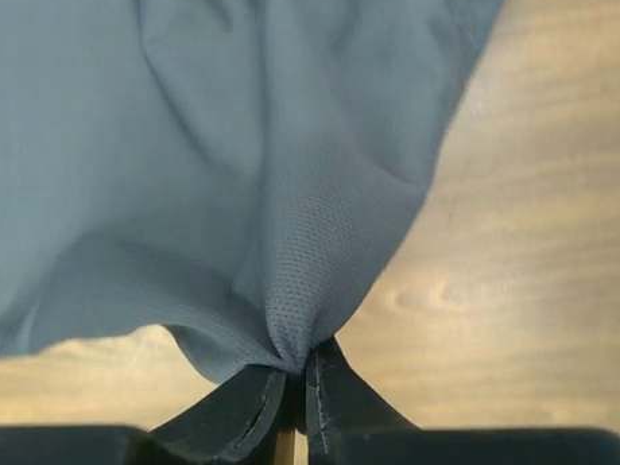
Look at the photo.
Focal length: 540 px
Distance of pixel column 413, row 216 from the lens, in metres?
The image puts pixel column 413, row 216 at a depth of 0.257 meters.
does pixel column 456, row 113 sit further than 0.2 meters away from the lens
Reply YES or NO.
YES
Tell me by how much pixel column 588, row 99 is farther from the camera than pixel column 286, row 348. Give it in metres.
Behind pixel column 286, row 348, at a greater camera distance, sits pixel column 588, row 99, by 0.134 meters.
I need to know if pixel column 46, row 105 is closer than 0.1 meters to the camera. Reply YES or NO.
NO
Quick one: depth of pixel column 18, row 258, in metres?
In camera coordinates, pixel column 18, row 258 has a depth of 0.285 meters.
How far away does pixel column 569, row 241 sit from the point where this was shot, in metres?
The range from the camera to pixel column 569, row 241 is 0.263 meters.
